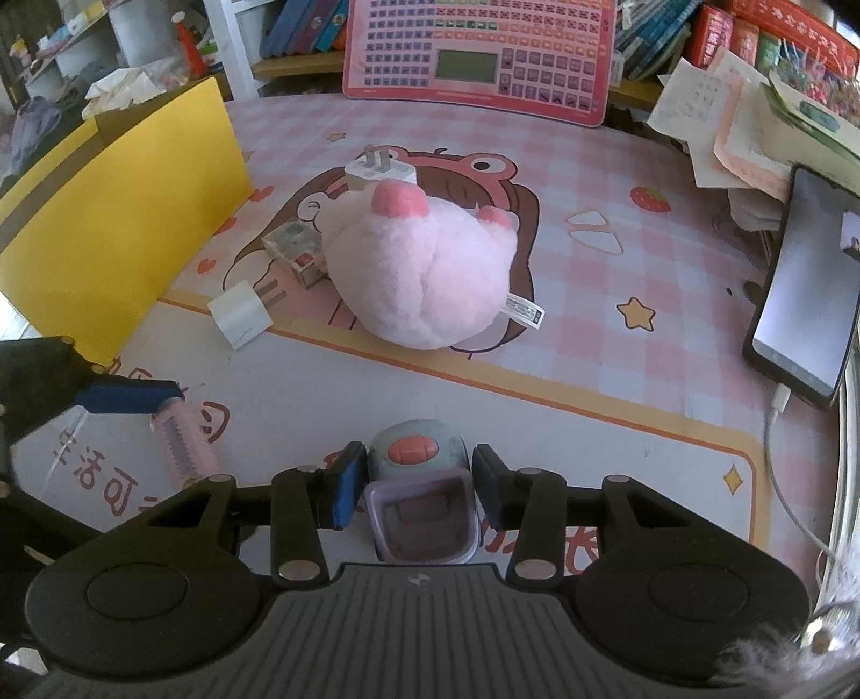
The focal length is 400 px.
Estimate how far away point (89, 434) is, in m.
0.195
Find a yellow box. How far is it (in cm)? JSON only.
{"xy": [108, 216], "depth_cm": 19.0}
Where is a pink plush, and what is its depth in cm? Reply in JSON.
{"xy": [422, 270], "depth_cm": 15.2}
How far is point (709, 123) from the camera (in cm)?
21.8
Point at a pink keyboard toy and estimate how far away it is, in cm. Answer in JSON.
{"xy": [542, 59], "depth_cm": 32.7}
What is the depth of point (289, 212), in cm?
29.3
